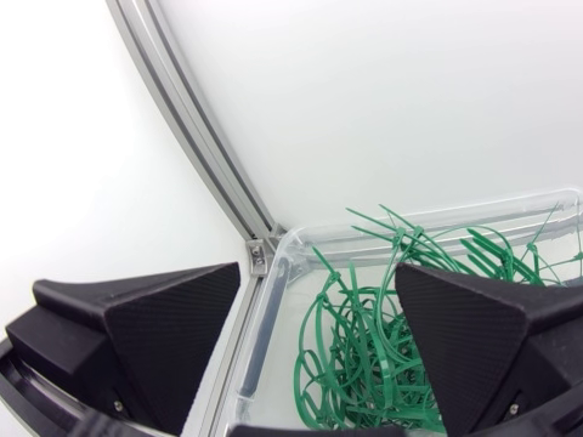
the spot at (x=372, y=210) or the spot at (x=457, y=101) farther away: the spot at (x=372, y=210)
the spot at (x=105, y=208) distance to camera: 21.4 cm
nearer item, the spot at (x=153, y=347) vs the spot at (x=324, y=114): the spot at (x=153, y=347)
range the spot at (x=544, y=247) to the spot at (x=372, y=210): 27.3 cm
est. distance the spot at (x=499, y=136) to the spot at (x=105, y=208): 42.6 cm
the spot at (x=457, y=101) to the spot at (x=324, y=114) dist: 14.9 cm
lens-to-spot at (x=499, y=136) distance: 24.4 cm
